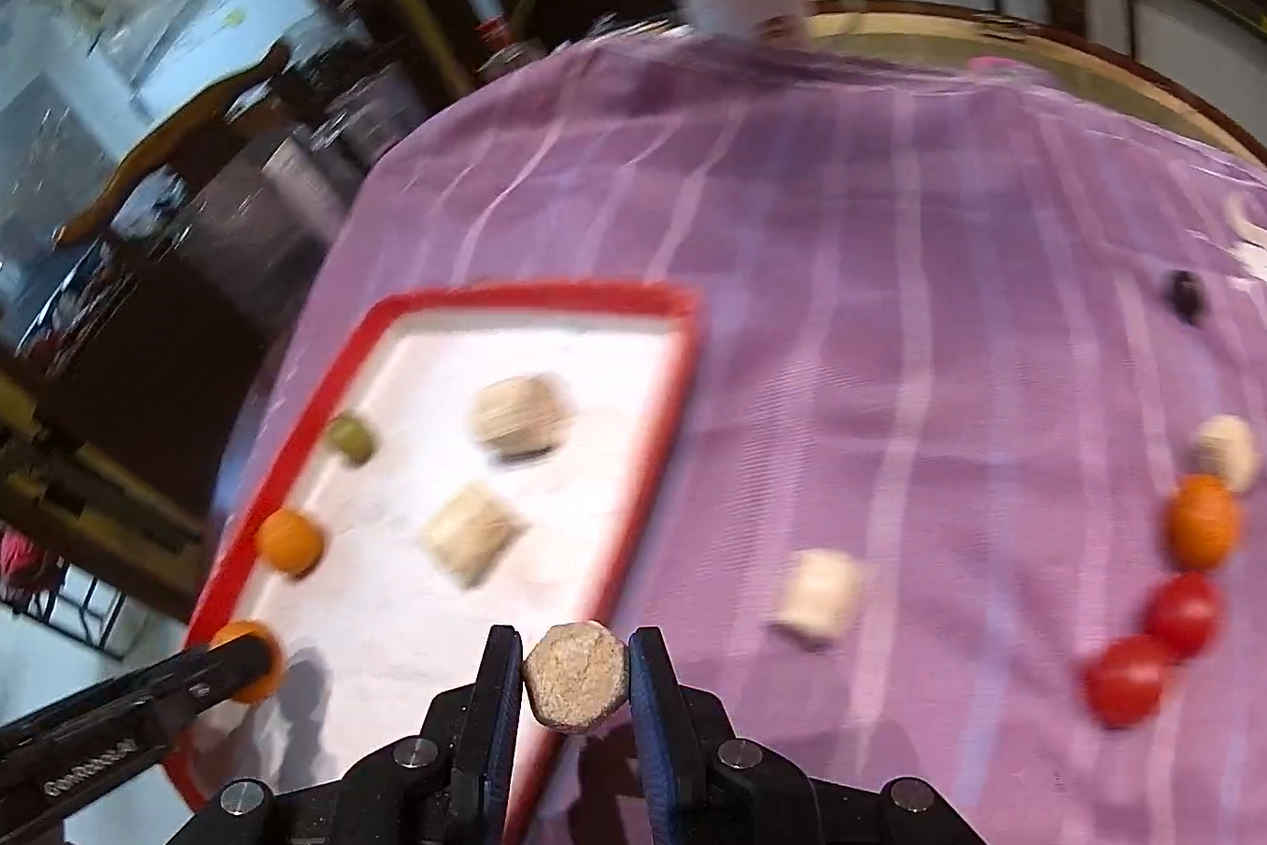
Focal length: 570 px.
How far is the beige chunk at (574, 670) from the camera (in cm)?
11.9
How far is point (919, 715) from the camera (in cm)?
14.5
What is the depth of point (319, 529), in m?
0.274
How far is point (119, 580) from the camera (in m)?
1.010
